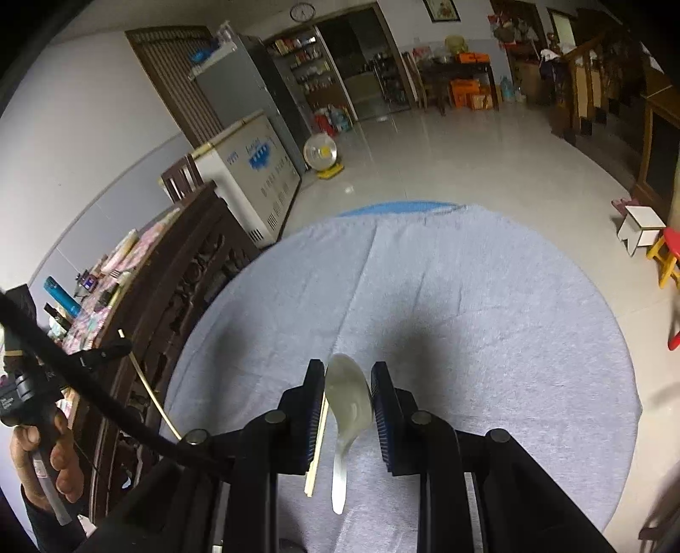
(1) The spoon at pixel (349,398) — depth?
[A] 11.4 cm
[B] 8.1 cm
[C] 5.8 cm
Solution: [A] 11.4 cm
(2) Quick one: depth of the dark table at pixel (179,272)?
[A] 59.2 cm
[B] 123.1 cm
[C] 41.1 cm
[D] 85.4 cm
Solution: [A] 59.2 cm
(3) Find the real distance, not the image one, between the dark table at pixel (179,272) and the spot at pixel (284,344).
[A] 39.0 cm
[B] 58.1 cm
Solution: [A] 39.0 cm
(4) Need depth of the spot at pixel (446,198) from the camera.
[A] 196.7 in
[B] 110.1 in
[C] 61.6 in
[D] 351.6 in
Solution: [C] 61.6 in
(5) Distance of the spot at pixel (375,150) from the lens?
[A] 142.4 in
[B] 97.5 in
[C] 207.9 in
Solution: [B] 97.5 in
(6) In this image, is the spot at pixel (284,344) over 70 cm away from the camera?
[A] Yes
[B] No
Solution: [B] No
